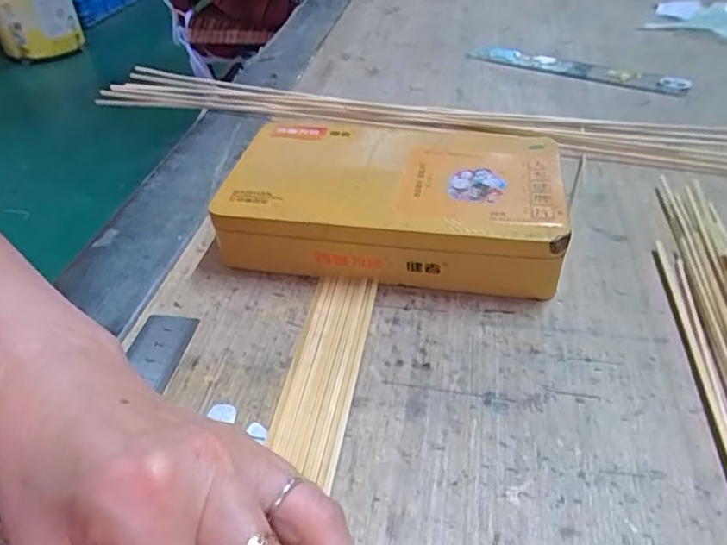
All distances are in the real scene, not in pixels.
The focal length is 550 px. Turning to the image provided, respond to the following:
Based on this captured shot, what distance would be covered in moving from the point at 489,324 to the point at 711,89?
35.2 cm

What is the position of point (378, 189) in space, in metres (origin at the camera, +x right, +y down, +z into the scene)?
(0.008, -0.044, 0.294)

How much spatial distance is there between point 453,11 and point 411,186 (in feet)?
1.442

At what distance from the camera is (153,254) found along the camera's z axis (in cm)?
31.8

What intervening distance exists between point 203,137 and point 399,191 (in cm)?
20.6

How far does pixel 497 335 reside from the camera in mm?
267

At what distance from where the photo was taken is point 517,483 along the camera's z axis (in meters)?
0.210

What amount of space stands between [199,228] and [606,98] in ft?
1.115

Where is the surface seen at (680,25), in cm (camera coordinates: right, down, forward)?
(32.9, -25.6, 57.4)

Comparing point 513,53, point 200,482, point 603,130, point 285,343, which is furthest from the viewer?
point 513,53

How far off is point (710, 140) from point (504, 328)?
0.767ft

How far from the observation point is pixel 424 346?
0.262m

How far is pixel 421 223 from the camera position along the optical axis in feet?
0.900

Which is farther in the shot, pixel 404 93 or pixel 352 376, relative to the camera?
pixel 404 93

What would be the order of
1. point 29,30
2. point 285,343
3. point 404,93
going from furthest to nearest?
point 29,30
point 404,93
point 285,343

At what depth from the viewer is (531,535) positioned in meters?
0.196

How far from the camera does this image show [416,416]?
0.767ft

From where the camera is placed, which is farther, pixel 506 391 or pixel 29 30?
pixel 29 30

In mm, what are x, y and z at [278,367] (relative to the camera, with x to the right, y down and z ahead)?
(-40, 44, 258)

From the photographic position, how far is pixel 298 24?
622 millimetres

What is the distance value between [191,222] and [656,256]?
0.887 feet

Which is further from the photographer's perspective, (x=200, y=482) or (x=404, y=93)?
(x=404, y=93)

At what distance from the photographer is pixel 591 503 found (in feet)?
0.664
